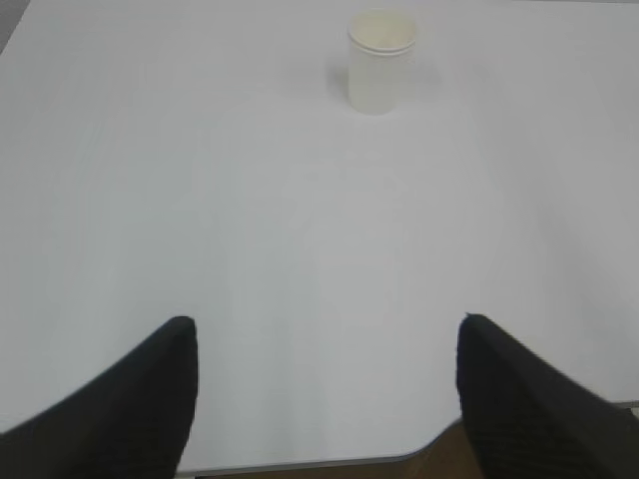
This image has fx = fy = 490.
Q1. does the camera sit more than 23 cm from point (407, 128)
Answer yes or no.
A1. yes

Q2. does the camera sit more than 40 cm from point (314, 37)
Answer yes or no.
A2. yes

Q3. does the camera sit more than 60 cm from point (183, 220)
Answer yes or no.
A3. no

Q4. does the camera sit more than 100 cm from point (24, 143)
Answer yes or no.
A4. no

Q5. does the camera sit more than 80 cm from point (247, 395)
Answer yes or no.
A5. no

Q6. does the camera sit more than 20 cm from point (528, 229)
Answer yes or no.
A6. yes

